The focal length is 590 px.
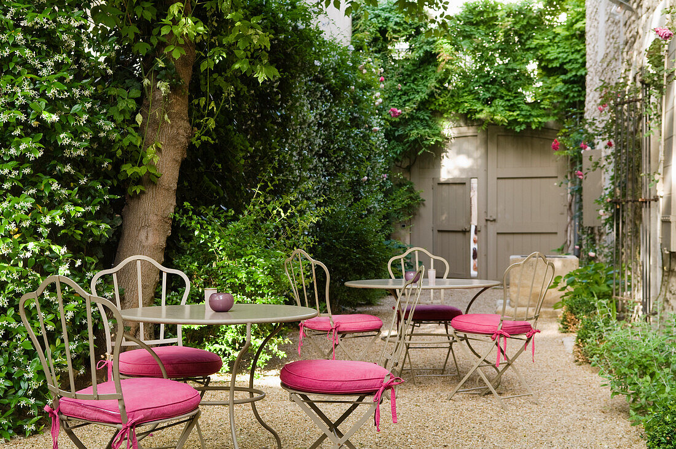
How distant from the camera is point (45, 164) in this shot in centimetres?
305

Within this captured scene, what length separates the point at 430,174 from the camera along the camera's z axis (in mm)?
10594

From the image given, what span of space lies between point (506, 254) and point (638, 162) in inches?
202

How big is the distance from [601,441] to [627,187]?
9.29 feet

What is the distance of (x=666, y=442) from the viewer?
7.77 ft

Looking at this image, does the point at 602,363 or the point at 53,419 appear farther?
the point at 602,363

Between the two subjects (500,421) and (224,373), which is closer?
(500,421)

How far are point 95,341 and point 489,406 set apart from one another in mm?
2301

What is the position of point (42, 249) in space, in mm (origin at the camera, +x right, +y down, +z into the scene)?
(-1473, 122, 2959)

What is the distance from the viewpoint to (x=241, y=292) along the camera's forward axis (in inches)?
158

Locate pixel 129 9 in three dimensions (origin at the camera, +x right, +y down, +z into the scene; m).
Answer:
(-1.21, -1.25, 3.46)

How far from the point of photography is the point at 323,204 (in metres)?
6.84

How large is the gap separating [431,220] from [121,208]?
745 cm

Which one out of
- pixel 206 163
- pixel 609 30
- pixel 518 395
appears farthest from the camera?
pixel 609 30

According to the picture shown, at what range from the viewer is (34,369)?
9.22 ft

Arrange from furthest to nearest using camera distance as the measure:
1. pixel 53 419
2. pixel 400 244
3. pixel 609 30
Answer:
pixel 400 244 > pixel 609 30 > pixel 53 419

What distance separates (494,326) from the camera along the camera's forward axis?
3.49 metres

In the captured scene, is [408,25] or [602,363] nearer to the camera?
[602,363]

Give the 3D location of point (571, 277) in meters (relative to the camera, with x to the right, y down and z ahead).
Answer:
(2.54, 0.58, 6.46)

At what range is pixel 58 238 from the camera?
10.1ft

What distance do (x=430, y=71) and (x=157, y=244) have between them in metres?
7.27

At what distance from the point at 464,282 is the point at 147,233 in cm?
206

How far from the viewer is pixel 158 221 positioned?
3.74 meters
